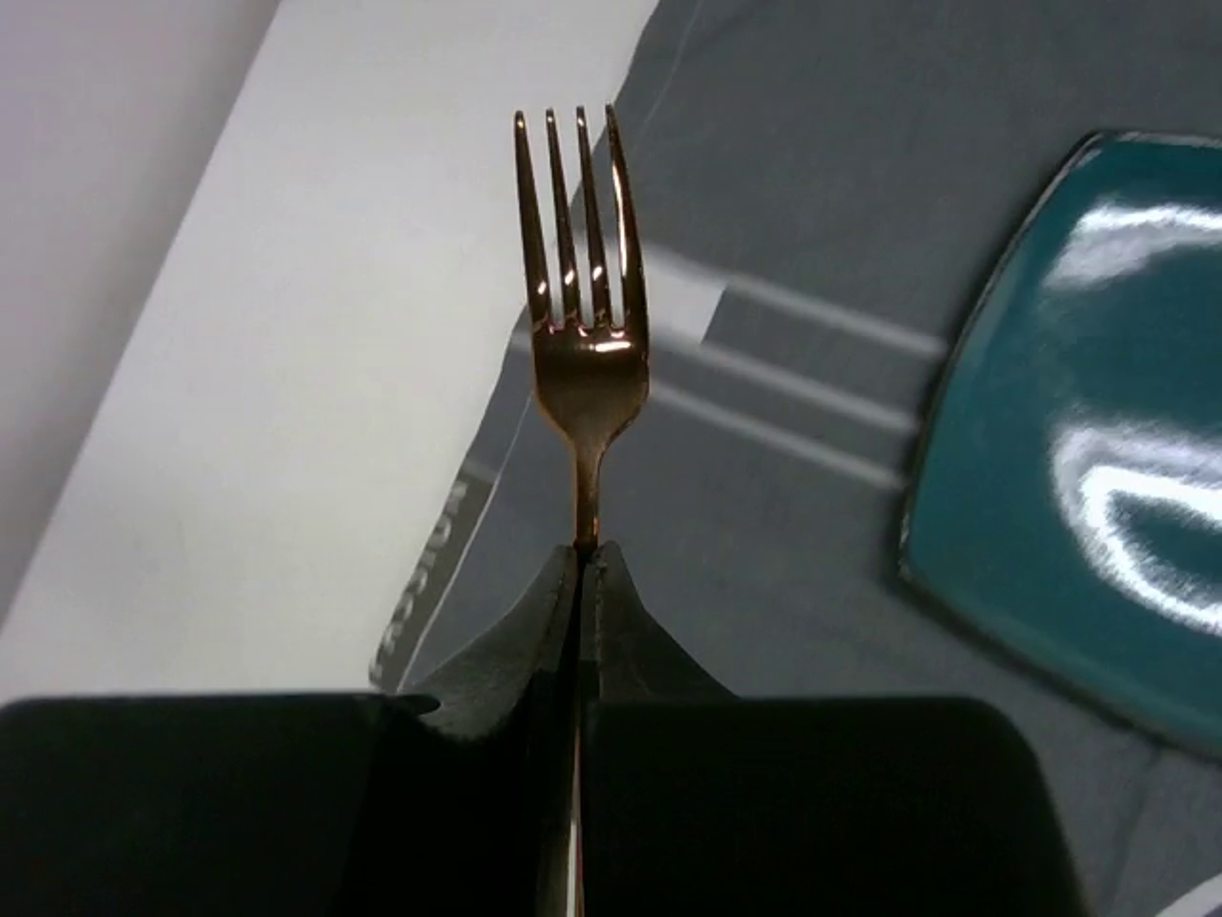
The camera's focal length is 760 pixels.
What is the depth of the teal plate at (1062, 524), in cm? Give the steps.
True size: about 16.7 cm
Opposite edges: (1061, 170), (1061, 677)
Size in pixels = 677 - 170 = 507 px
Distance from the camera = focal length * true size / size in pixels = 760 * 16.7 / 507 = 25.0 cm
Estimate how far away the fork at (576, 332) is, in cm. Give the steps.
True size: about 2.1 cm
Opposite edges: (532, 336), (646, 326)
Size in pixels = sqrt((646 - 532)^2 + (336 - 326)^2) = 114 px
Distance from the camera = focal length * true size / size in pixels = 760 * 2.1 / 114 = 14.0 cm
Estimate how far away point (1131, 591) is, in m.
0.227
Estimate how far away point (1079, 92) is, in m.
0.262
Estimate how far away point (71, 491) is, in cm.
43.0
